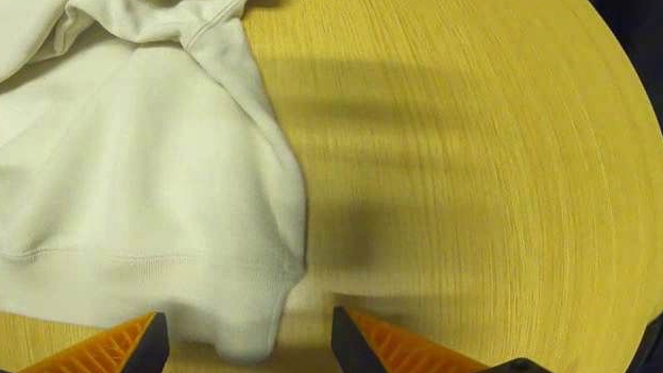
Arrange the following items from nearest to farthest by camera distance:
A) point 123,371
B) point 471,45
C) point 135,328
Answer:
1. point 123,371
2. point 135,328
3. point 471,45

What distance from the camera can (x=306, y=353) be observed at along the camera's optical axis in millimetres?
156

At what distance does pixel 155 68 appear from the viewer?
0.165m

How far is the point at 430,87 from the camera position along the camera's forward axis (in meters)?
0.204

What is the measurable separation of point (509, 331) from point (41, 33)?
36.8 cm

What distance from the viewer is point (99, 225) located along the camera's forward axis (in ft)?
0.481

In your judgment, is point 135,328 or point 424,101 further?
point 424,101

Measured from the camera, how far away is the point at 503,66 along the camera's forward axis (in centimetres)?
21.7

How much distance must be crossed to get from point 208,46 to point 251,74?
0.031 meters

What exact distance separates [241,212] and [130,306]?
0.085 m

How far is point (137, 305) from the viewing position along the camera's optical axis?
146mm

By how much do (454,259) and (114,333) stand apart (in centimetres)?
17.1

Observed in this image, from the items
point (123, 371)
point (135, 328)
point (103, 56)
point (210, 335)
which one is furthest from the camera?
point (103, 56)

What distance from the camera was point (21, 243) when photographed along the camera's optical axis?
128mm

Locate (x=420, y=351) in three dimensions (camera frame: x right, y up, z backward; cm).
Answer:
(3.7, -7.0, -11.3)

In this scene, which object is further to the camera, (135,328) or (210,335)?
(210,335)

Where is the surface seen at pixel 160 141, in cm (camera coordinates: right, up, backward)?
(-9.0, 2.7, -16.3)

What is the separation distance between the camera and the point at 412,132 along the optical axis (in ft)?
0.637

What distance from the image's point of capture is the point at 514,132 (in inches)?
7.97

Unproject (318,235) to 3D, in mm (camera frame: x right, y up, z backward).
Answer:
(-6, -29, -173)

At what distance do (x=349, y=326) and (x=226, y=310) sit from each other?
2.29 inches

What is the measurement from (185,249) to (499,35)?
0.925ft

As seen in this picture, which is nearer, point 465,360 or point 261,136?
point 465,360
